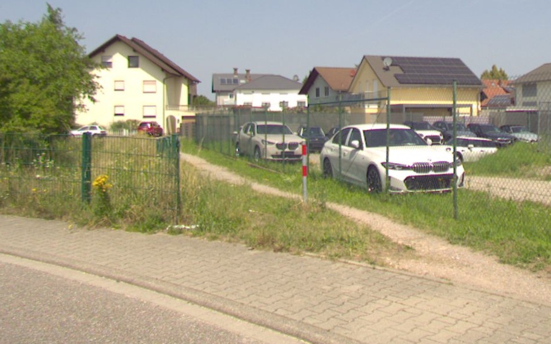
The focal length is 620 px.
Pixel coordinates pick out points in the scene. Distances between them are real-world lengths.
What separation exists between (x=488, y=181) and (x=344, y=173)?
5.48 metres

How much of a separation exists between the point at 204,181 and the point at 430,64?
47641 millimetres

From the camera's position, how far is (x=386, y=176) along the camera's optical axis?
11.4 meters

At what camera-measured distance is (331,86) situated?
76065 millimetres

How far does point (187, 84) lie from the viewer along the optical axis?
7718cm

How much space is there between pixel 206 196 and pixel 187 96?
68156 millimetres

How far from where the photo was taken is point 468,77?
174 ft

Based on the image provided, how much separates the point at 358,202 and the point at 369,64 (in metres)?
44.5

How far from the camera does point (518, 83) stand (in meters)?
63.0

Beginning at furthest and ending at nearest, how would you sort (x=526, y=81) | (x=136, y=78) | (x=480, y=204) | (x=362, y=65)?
(x=136, y=78) > (x=526, y=81) > (x=362, y=65) > (x=480, y=204)

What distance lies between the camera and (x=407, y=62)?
179 feet

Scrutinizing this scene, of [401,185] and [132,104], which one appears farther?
[132,104]

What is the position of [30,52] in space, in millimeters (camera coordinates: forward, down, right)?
(37783, -6802, -13928)

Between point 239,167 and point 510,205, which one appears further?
point 239,167

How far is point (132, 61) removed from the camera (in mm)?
72364

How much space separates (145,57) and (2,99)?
51.4 metres

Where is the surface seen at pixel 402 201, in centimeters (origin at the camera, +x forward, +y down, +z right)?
(1028, 50, 214)

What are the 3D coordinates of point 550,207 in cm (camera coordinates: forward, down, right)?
(1040, 63, 483)

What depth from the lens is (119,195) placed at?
8.48m

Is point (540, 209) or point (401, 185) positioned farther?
point (401, 185)

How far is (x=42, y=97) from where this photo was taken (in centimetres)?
3278

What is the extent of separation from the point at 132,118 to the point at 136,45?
369 inches

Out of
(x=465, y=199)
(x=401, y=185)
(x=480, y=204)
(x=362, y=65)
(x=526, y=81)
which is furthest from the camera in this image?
(x=526, y=81)
